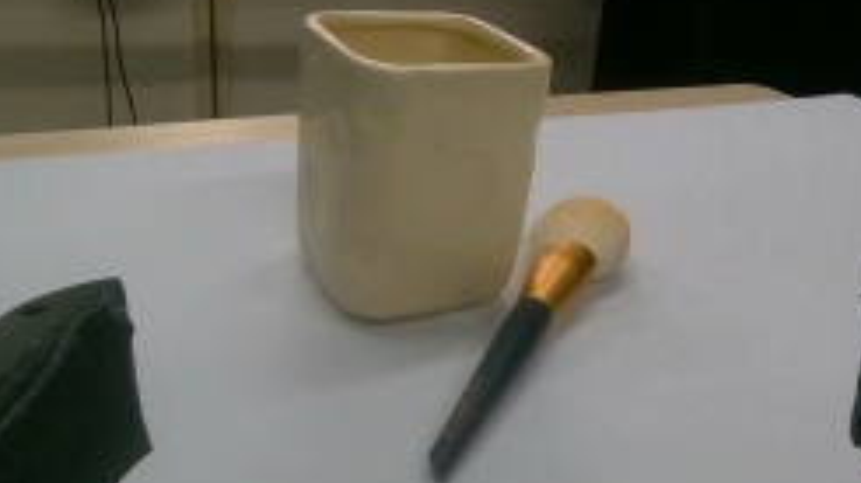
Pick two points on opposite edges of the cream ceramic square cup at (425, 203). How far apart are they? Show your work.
Physical size ≈ 13.2 cm
Edge pixels: (425, 12), (425, 313)
Size in pixels = 313 − 12 = 301 px
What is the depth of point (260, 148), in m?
0.463
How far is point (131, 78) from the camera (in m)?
1.454
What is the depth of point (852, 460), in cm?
27.1
